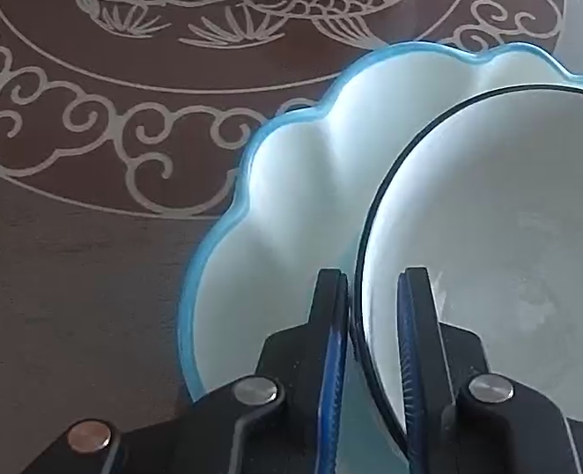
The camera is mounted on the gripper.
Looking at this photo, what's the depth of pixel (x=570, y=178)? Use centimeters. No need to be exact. ~13 cm.
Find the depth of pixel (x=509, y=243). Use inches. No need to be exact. ~5 in.
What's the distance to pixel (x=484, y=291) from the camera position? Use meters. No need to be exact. ~0.13 m.
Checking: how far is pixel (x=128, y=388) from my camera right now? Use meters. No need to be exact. ~0.15 m.
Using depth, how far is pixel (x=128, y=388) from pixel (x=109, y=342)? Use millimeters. ~15 mm.
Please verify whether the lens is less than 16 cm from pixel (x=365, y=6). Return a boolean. False
